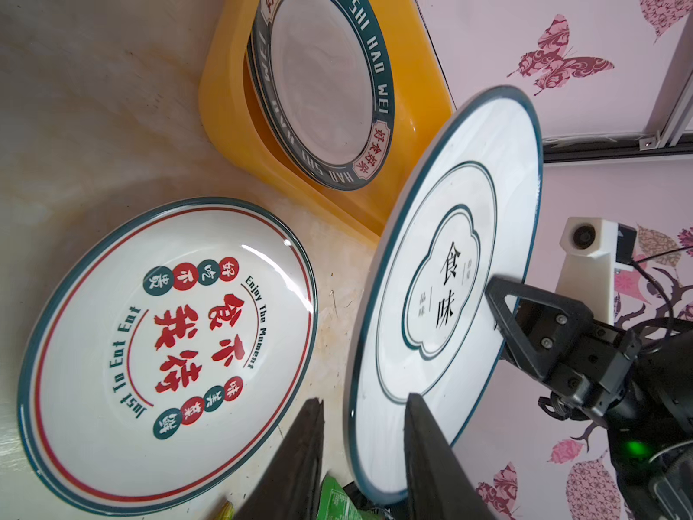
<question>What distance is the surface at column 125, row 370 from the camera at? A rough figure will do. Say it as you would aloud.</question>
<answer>nineteen centimetres</answer>
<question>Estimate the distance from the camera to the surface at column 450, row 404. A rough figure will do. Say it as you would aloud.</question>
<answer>twenty centimetres</answer>
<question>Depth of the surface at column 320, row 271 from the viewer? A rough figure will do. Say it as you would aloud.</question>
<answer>thirty-three centimetres</answer>
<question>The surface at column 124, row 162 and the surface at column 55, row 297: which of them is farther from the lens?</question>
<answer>the surface at column 124, row 162</answer>
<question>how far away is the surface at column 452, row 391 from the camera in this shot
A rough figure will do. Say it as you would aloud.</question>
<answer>twenty centimetres</answer>
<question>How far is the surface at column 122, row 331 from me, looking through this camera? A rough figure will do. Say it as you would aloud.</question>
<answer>nineteen centimetres</answer>
